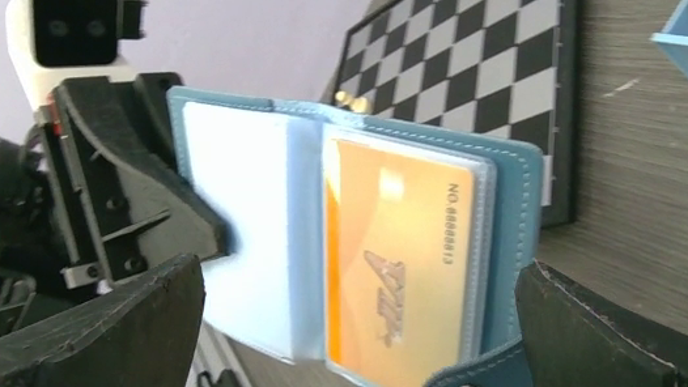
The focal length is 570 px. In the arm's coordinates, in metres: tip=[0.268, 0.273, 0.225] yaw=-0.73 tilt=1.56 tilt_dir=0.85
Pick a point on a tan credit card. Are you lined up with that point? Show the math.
Tan credit card: pixel (400, 196)
Spot straight below the gripper: (444, 309)
Gap right in the image ~ 0.006 m (measured in the arm's xy plane; from this camera angle, the point appears left of the landing spot)
Gap up in the image ~ 0.027 m
Image right, in the arm's axes = (cos(yaw), sin(yaw)) = (cos(-0.73), sin(-0.73)) = (0.745, -0.667)
Image up, in the arm's axes = (-sin(yaw), cos(yaw)) = (0.667, 0.745)
Move = gap right * image right + gap up * image up = 0.006 * (0.745, -0.667) + 0.027 * (0.667, 0.745) = (0.022, 0.016) m
Goal = tip + move = (0.268, 0.273) + (0.022, 0.016) = (0.290, 0.289) m
Length of the move = sqrt(0.022**2 + 0.016**2) = 0.027 m
Lined up (within 0.02 m)? 0.027 >= 0.02, so no
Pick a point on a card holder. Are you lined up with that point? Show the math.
Card holder: pixel (250, 145)
Spot straight below the gripper: (444, 309)
Gap right in the image ~ -0.036 m
Gap up in the image ~ 0.060 m
Image right, in the arm's axes = (cos(yaw), sin(yaw)) = (cos(-0.73), sin(-0.73)) = (0.745, -0.667)
Image up, in the arm's axes = (-sin(yaw), cos(yaw)) = (0.667, 0.745)
Move = gap right * image right + gap up * image up = -0.036 * (0.745, -0.667) + 0.060 * (0.667, 0.745) = (0.013, 0.069) m
Goal = tip + move = (0.268, 0.273) + (0.013, 0.069) = (0.281, 0.342) m
Length of the move = sqrt(0.013**2 + 0.069**2) = 0.070 m
Lined up (within 0.02 m)? 0.070 >= 0.02, so no
